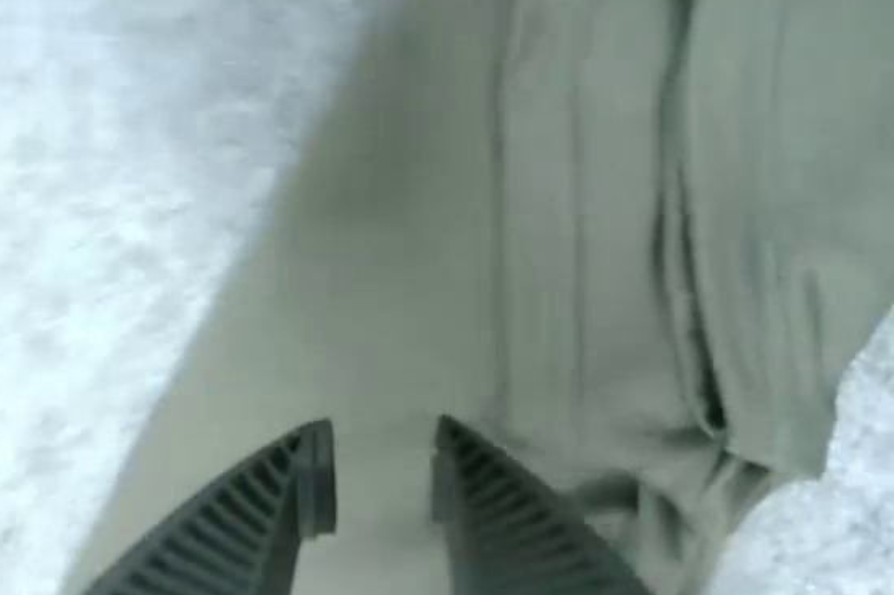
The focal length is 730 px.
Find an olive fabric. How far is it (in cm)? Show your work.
Pixel: (580, 216)
Edge pixels: (290, 173), (823, 457)
Size in pixels = sqrt((823 - 290)^2 + (457 - 173)^2) = 604 px
Real size: about 15.3 cm
Distance from the camera = focal length * real size / size in pixels = 730 * 15.3 / 604 = 18.5 cm
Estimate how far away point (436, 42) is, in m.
0.18
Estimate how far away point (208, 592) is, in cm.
9.0
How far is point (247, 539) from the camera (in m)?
0.10
